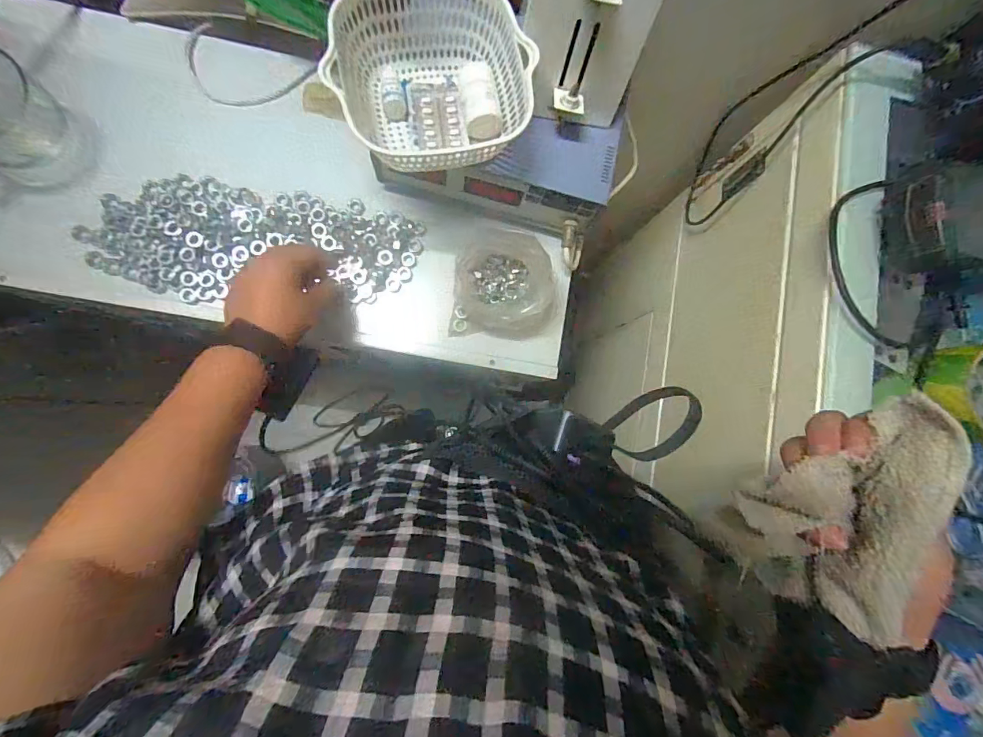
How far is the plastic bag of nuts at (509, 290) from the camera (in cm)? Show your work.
Edges: (502, 231), (502, 337)
True size ≈ 12.1 cm
Size in the image = 337 − 231 = 106 px
Focal length ≈ 450 px
Distance from the camera = focal length × true size / size in the image = 450 × 12.1 / 106 = 51.4 cm
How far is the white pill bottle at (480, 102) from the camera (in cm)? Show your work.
Edges: (469, 61), (488, 141)
True size ≈ 7.8 cm
Size in the image = √((488 − 469)² + (141 − 61)²) = 82 px
Distance from the camera = focal length × true size / size in the image = 450 × 7.8 / 82 = 42.8 cm
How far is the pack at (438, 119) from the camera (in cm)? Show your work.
Edges: (431, 82), (442, 149)
True size ≈ 6.8 cm
Size in the image = √((442 − 431)² + (149 − 82)²) = 68 px
Distance from the camera = focal length × true size / size in the image = 450 × 6.8 / 68 = 45.0 cm
